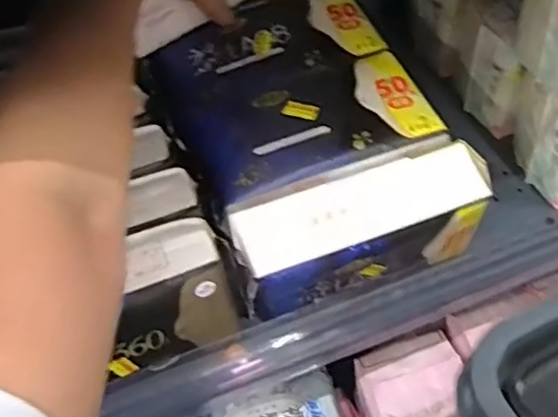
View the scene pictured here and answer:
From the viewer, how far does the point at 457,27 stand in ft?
1.910

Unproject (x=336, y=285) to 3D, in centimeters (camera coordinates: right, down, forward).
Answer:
(4.1, 5.3, 42.7)

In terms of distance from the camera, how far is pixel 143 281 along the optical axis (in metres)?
0.391

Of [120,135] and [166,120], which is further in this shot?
[166,120]

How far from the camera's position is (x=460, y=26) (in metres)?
0.576

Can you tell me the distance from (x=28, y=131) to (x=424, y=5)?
425mm

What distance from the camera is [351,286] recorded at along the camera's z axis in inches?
17.44

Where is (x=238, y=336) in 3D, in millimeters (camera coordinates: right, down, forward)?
(-27, 92, 450)

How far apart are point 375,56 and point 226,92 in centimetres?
11.6

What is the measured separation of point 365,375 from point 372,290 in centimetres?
16.6

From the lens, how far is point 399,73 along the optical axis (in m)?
0.475

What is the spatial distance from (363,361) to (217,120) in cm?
27.6

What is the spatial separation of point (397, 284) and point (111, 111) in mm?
239

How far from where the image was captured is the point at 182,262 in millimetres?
395

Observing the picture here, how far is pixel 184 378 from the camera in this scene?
453 mm

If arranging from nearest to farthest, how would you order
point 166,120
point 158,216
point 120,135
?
point 120,135
point 158,216
point 166,120

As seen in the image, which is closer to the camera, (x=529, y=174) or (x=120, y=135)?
(x=120, y=135)

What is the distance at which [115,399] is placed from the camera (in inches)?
17.21

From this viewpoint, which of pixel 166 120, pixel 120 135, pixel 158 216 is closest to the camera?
pixel 120 135

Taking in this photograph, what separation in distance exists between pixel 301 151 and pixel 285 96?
0.050 metres

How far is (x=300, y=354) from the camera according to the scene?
1.600 feet

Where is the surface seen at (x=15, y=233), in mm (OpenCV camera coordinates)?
(-104, 12, 279)
